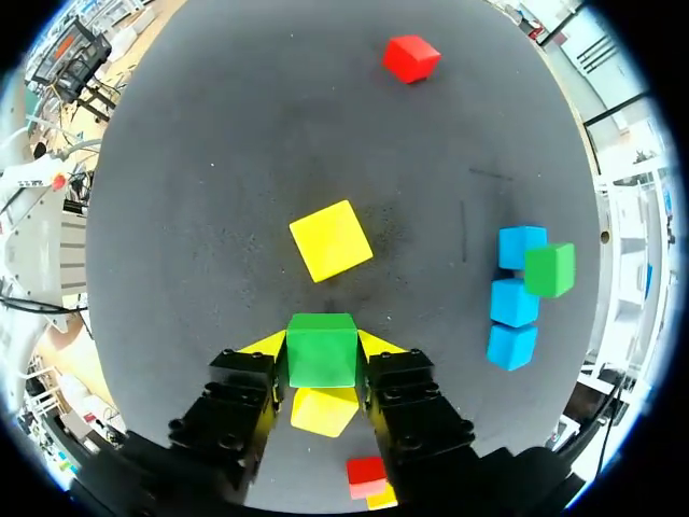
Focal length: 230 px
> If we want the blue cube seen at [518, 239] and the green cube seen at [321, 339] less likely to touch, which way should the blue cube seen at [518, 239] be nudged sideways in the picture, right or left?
right
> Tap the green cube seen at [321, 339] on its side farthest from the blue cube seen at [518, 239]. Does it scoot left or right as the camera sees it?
right
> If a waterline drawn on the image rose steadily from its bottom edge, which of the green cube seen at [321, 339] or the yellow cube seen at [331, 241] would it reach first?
the green cube
